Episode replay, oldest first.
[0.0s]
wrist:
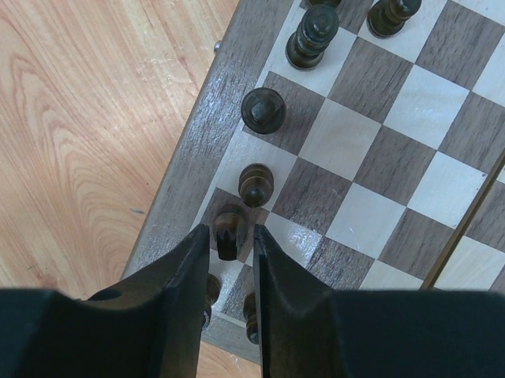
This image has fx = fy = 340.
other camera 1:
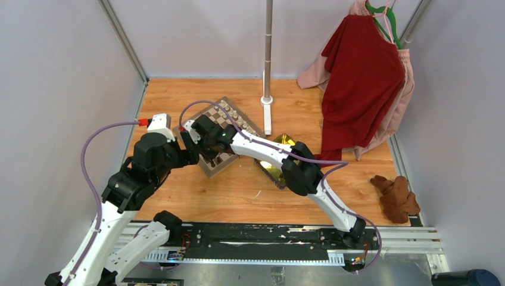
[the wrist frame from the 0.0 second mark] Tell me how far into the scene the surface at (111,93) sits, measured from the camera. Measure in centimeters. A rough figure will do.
18 cm

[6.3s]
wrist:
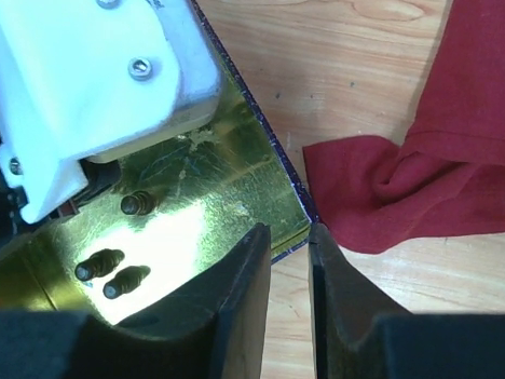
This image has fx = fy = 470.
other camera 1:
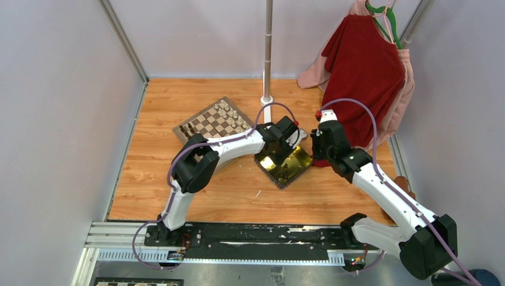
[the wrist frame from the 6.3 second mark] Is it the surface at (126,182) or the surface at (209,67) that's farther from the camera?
the surface at (126,182)

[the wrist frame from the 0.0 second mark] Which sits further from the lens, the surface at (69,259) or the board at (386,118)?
the surface at (69,259)

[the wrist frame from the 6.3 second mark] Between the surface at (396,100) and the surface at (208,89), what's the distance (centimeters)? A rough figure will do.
18 cm

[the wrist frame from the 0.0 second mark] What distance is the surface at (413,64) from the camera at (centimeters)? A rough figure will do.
16 cm

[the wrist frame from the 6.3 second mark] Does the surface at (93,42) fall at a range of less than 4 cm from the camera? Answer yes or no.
no

